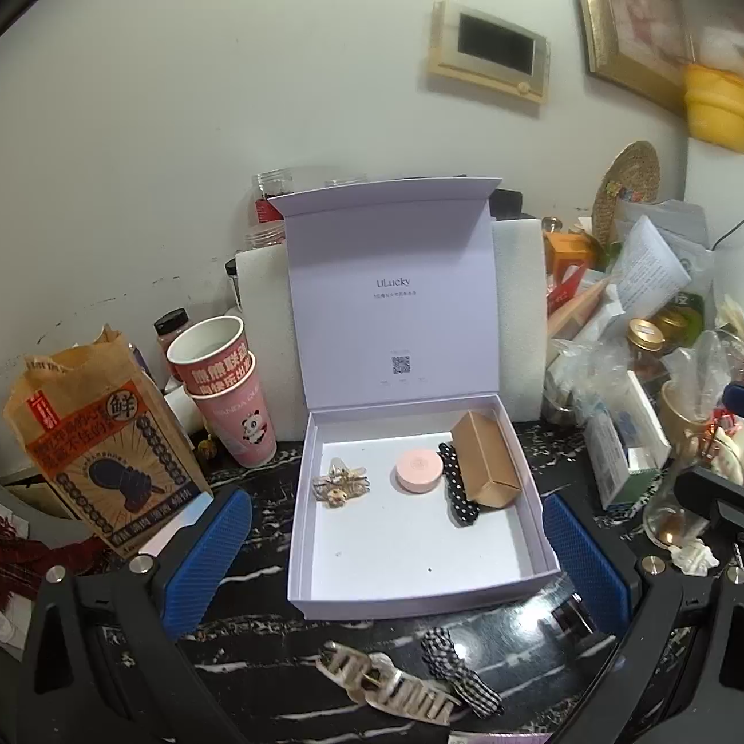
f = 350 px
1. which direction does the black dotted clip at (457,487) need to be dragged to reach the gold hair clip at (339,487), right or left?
left
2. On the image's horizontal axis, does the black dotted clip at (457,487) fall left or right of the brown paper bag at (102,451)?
right
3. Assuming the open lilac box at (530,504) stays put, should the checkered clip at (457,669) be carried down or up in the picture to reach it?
up
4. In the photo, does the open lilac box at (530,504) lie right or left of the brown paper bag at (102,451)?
right
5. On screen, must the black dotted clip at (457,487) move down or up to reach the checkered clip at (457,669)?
down
